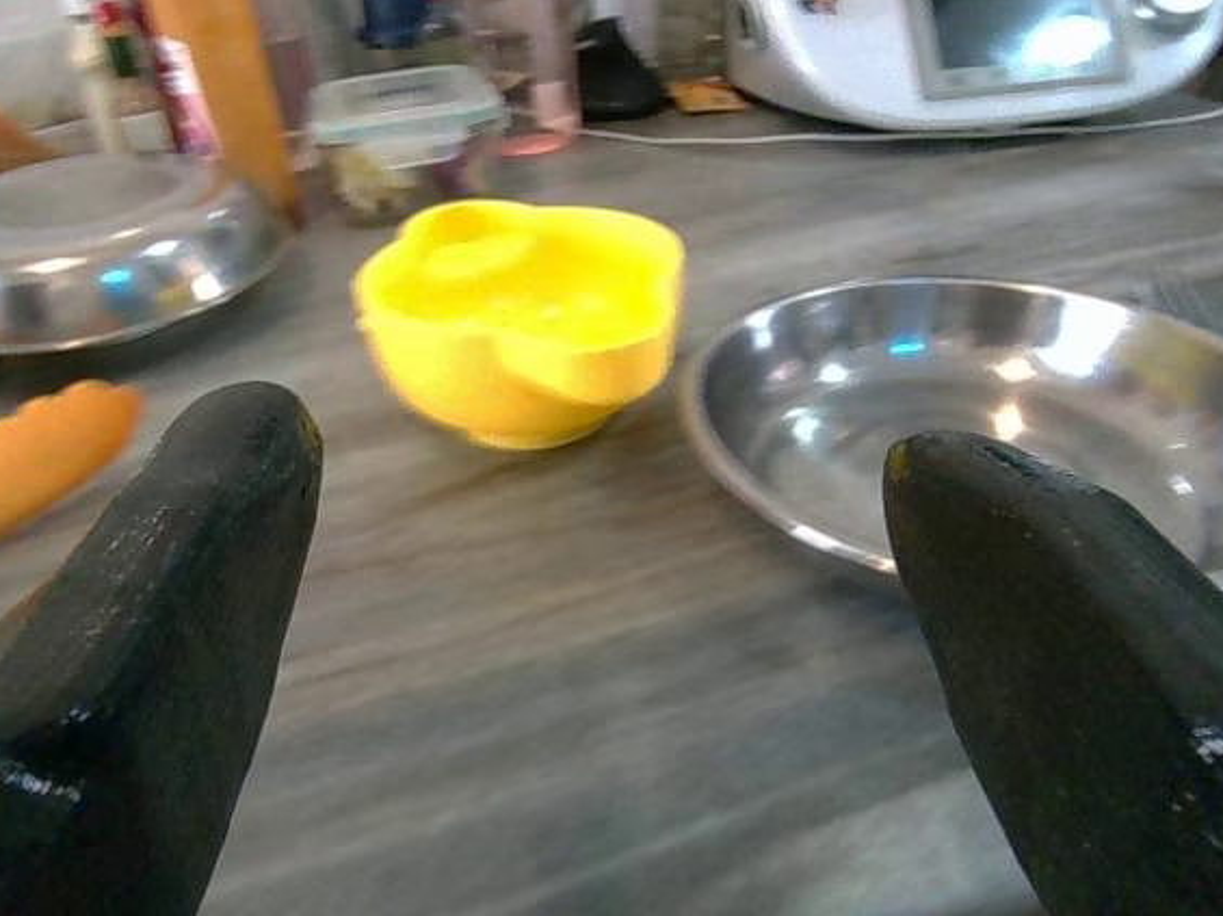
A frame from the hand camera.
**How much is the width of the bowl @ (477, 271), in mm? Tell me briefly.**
Just about 98 millimeters.

